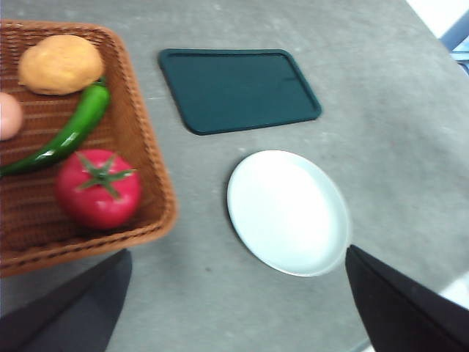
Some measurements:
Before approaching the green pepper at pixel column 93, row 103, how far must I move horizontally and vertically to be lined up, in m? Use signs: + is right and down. (-0.176, -0.013)
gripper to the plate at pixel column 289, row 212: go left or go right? right
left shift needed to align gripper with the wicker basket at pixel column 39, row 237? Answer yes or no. yes
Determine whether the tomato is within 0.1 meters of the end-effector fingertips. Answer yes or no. no
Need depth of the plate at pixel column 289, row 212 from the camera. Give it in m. 0.476
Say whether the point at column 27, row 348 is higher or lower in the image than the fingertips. lower
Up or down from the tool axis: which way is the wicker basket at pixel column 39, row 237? down
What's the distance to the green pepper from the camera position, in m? 0.399
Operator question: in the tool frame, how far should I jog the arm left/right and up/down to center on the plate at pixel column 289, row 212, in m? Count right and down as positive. (0.069, 0.144)
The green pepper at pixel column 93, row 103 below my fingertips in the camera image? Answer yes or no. no
